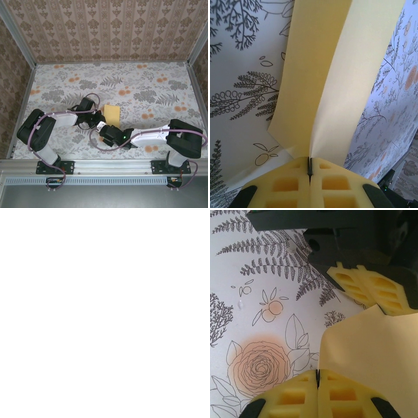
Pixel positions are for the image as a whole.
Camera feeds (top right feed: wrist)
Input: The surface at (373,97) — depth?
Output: 7.2 inches
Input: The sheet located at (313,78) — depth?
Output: 3.2 inches
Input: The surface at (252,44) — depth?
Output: 2.6 inches
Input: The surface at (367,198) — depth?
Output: 2.2 inches
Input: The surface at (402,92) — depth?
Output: 10.3 inches
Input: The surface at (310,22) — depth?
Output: 2.9 inches
